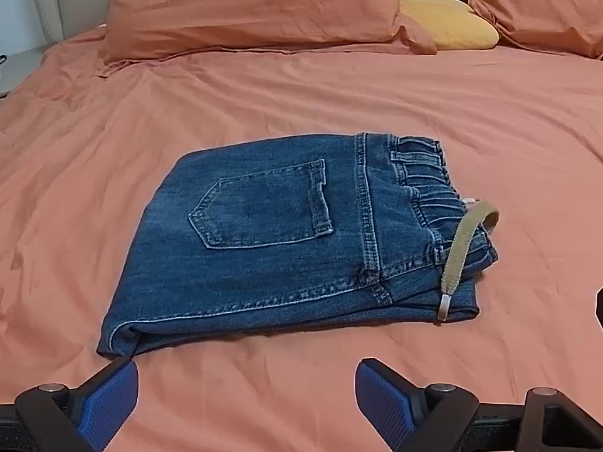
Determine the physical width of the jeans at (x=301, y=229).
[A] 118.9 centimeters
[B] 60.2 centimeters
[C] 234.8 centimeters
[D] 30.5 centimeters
D
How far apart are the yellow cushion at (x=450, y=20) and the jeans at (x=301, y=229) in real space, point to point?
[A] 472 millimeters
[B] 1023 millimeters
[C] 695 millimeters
C
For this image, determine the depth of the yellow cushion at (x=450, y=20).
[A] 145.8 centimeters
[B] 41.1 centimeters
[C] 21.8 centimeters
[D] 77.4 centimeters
D
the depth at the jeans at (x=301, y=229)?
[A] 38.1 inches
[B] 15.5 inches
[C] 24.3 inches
B
